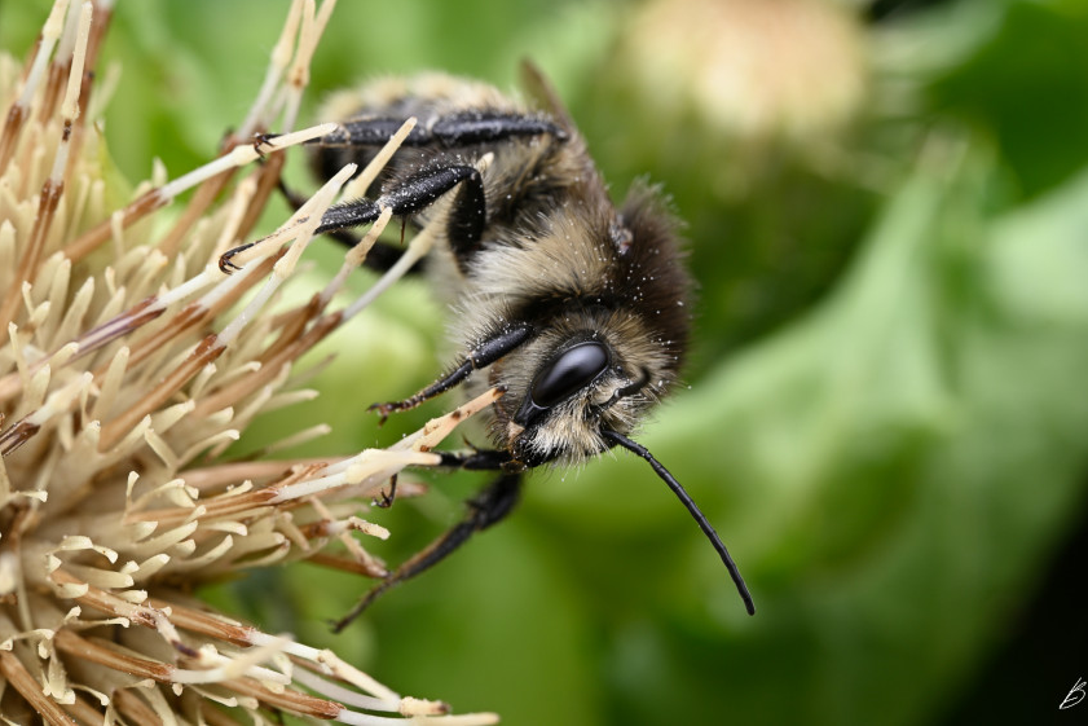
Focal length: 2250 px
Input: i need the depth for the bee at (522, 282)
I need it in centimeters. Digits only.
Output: 5.0
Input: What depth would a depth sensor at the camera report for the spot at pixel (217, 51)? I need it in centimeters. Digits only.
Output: 7.8
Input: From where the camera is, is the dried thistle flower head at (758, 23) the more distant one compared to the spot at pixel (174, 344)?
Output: yes
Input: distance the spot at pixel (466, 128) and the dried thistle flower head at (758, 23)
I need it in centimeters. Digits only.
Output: 2.2
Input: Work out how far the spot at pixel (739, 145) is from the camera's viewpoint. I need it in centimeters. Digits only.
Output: 7.0
